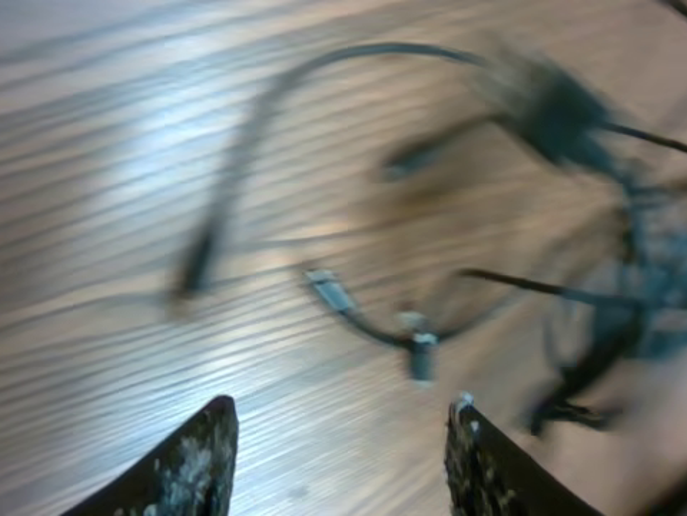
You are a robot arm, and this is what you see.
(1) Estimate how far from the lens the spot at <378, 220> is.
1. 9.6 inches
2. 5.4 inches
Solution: 1. 9.6 inches
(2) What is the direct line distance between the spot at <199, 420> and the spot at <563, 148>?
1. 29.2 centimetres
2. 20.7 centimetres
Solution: 1. 29.2 centimetres
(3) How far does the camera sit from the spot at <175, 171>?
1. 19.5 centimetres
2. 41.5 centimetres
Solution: 1. 19.5 centimetres
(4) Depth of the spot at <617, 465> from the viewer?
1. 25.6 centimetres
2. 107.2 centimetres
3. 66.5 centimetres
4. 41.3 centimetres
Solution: 4. 41.3 centimetres
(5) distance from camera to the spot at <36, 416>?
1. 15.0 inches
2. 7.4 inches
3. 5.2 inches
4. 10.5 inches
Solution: 2. 7.4 inches
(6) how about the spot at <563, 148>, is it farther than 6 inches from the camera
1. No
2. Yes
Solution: 2. Yes
